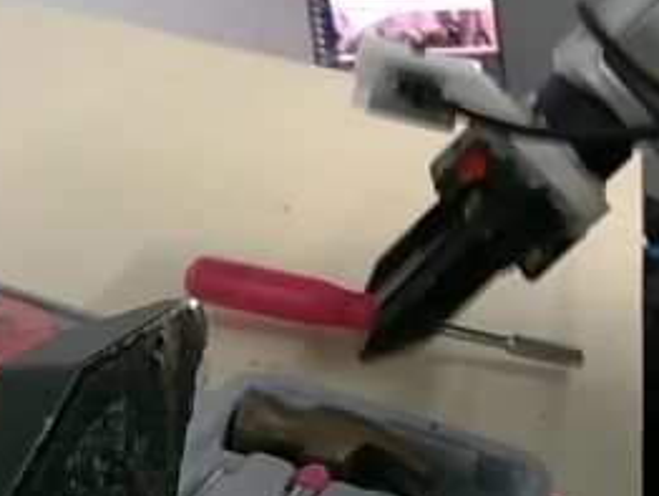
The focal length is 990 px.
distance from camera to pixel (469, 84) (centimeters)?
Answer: About 37.1 centimetres.
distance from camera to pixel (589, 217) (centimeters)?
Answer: About 37.9 centimetres.
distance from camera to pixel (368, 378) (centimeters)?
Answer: About 39.2 centimetres.
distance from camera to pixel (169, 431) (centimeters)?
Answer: About 9.7 centimetres.
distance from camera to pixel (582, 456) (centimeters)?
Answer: About 35.6 centimetres.
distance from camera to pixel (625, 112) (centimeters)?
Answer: About 37.0 centimetres.
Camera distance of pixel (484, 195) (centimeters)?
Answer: About 38.1 centimetres.
